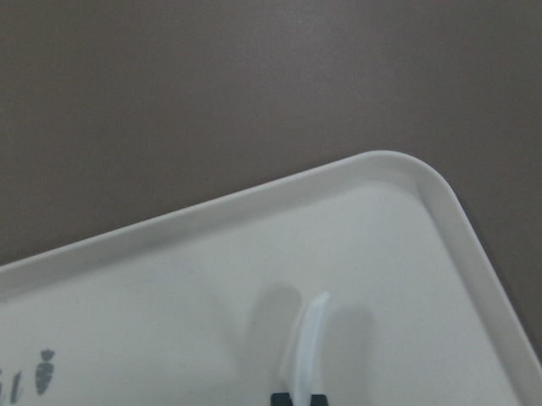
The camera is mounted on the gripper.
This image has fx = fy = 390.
What's the distance to the point at (209, 35) from the camera position?
=> 21.6 cm
Tell me how far into the scene the point at (230, 142) sits, measured from the camera.
=> 19.8 cm
What's the camera's distance to the point at (52, 75)?
=> 20.1 cm
Compute the depth of the point at (17, 351) in camera coordinates.
=> 16.1 cm
Give me the depth of the point at (59, 376).
=> 16.0 cm
Need depth of the point at (21, 323) from the camera.
=> 16.4 cm
What's the depth of the point at (415, 215) in this frame?
=> 19.3 cm
